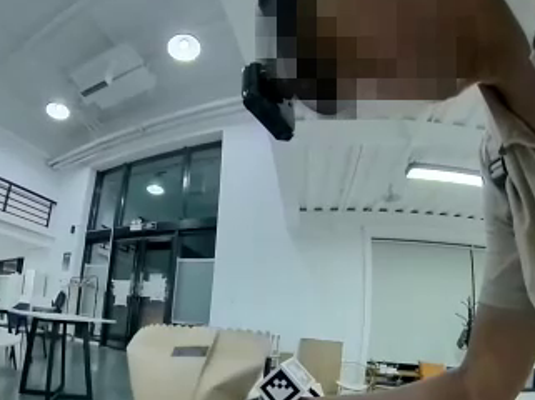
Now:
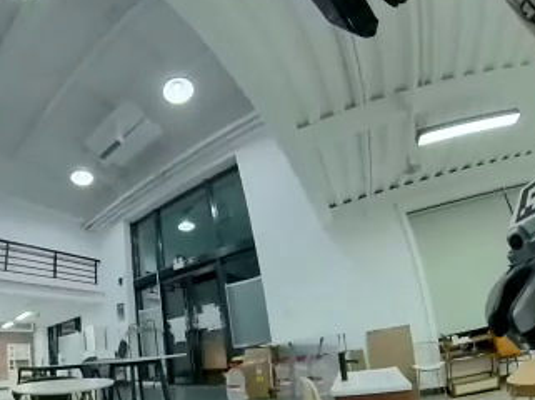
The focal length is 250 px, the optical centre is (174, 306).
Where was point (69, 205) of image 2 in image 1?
[37, 137]
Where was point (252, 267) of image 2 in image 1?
[209, 247]
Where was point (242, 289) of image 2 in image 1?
[193, 266]
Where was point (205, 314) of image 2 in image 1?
[151, 282]
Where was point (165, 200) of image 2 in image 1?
[140, 157]
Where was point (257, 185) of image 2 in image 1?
[235, 168]
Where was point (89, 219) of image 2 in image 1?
[55, 156]
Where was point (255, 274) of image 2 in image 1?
[210, 255]
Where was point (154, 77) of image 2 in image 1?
[163, 27]
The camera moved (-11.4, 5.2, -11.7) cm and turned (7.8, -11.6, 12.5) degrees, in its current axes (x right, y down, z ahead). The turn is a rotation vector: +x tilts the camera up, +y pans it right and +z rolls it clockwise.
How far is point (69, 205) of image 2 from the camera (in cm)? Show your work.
Match in image 1: (37, 137)
Lens distortion: too large to triangulate
Depth by eye ≈ 676.0 cm
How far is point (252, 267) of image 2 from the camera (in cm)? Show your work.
Match in image 1: (209, 247)
Lens distortion: small
With the camera's turn undone = (209, 247) rotated by (-7.8, 11.6, -12.5) degrees = (250, 268)
Parallax in x = 250 - 252 = -2 px, too small to triangulate
Depth by eye ≈ 473.5 cm
